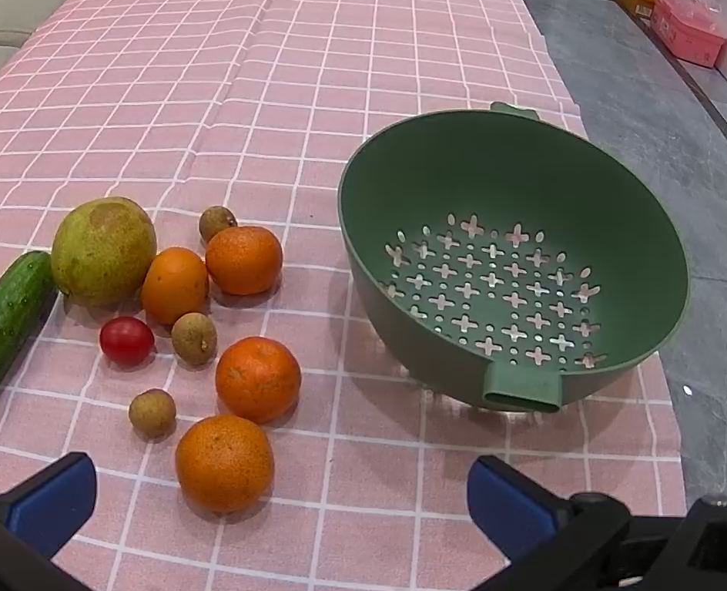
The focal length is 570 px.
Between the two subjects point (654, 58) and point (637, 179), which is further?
point (654, 58)

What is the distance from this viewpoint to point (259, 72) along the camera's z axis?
52.6cm

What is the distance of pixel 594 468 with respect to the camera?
289mm

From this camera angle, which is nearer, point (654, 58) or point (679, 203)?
point (679, 203)

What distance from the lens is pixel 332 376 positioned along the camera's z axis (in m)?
0.315

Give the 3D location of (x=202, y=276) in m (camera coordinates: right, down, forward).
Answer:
(-0.090, -0.011, 0.318)

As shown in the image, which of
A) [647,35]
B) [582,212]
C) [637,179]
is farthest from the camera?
[647,35]

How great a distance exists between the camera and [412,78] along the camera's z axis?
0.537m

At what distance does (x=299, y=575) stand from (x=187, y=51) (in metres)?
0.530

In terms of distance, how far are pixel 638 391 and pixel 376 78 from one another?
0.371 m

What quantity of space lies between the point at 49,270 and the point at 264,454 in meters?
0.190

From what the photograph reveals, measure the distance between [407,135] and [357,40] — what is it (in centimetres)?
30.5

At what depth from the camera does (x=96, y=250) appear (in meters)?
0.294

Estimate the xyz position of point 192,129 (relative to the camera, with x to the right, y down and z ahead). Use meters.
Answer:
(-0.141, -0.142, 0.459)

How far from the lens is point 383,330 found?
0.947 ft

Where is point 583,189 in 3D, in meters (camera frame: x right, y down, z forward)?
(0.145, -0.070, 0.355)

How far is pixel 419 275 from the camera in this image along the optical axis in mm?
368

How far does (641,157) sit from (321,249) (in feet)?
3.645

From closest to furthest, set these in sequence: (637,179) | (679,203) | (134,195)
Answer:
(637,179) → (134,195) → (679,203)

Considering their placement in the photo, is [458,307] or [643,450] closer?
[643,450]

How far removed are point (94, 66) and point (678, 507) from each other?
651mm

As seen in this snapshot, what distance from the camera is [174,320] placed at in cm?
31.3

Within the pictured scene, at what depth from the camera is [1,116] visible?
482mm
